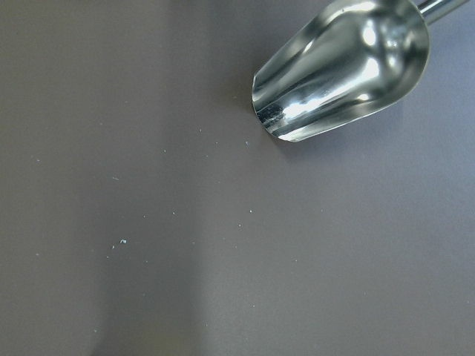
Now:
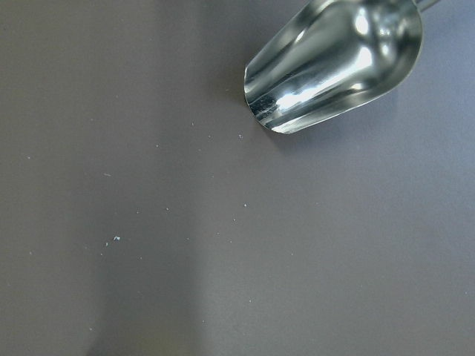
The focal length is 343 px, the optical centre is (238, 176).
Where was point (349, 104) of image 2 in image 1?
[356, 114]
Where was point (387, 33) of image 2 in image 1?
[394, 44]
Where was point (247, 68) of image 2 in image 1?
[255, 77]
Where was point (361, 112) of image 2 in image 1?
[367, 122]
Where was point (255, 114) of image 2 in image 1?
[262, 122]
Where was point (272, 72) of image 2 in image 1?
[279, 81]
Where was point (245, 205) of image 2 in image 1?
[250, 211]
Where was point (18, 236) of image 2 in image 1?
[26, 238]
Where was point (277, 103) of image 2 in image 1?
[283, 111]
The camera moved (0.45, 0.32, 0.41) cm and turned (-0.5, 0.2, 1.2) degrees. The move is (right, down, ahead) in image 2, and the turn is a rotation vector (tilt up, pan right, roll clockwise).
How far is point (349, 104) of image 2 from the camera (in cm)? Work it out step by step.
Same point in image 1: (356, 114)
Lens distortion: small
With the camera's turn undone = (356, 114) rotated by (0.5, -0.2, -1.2) degrees = (354, 109)
Disparity in x = 354 − 349 = 5 px, too small to triangulate
Estimated depth ≈ 28.5 cm
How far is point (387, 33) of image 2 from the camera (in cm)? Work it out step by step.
Same point in image 1: (394, 44)
Lens distortion: small
With the camera's turn undone = (394, 44) rotated by (0.5, -0.2, -1.2) degrees = (390, 38)
Disparity in y = 38 − 33 = 5 px, too small to triangulate
Estimated depth ≈ 27.9 cm
